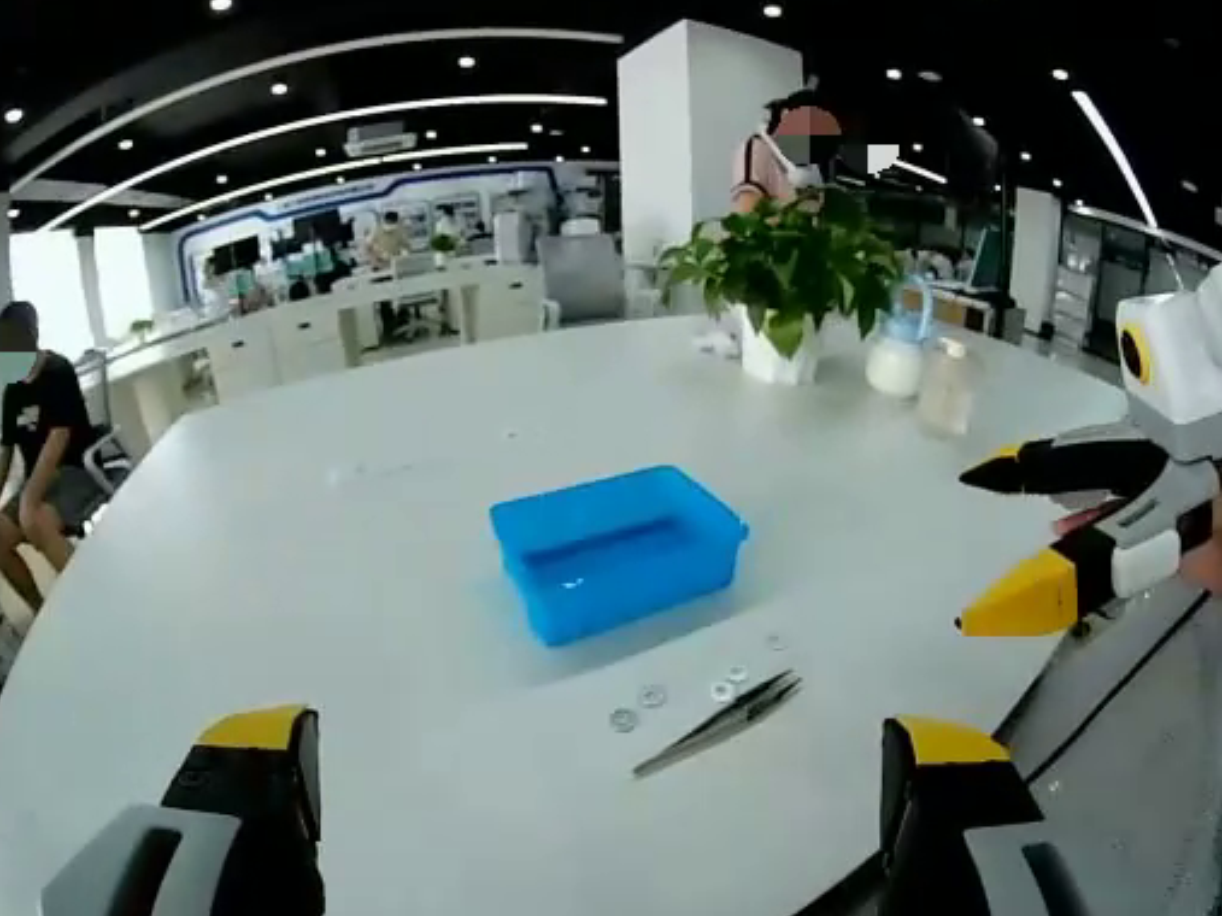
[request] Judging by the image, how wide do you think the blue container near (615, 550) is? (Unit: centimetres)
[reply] 17.7 centimetres
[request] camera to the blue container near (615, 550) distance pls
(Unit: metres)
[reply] 0.432 metres
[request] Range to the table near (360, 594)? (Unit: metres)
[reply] 0.390 metres
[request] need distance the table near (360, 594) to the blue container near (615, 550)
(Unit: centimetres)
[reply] 22.5 centimetres
